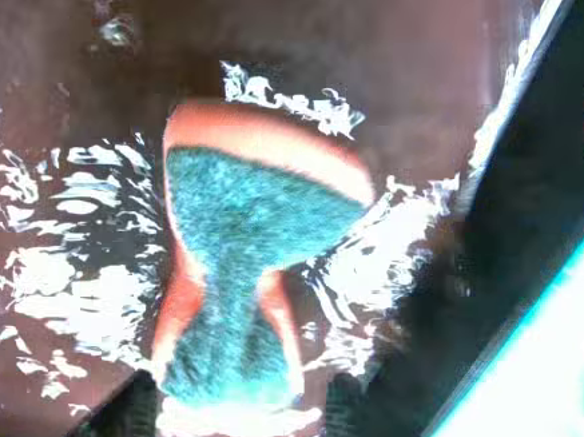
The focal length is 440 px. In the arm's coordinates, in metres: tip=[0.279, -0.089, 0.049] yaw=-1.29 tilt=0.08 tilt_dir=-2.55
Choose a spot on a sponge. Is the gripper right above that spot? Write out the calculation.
Sponge: pixel (241, 251)
Spot straight below the gripper: (236, 322)
Gap right in the image ≈ 0.002 m
Gap up in the image ≈ 0.023 m
Image right, in the arm's axes = (cos(yaw), sin(yaw)) = (cos(-1.29), sin(-1.29)) = (0.277, -0.961)
Image up, in the arm's axes = (-sin(yaw), cos(yaw)) = (0.961, 0.277)
Move = gap right · image right + gap up · image up = 0.002 · (0.277, -0.961) + 0.023 · (0.961, 0.277) = (0.023, 0.004) m
New position = tip + move = (0.279, -0.089) + (0.023, 0.004) = (0.302, -0.085) m
Distance to move = √(0.023² + 0.004²) = 0.023 m
Lined up (within 0.02 m)? 0.023 ≥ 0.02, so no
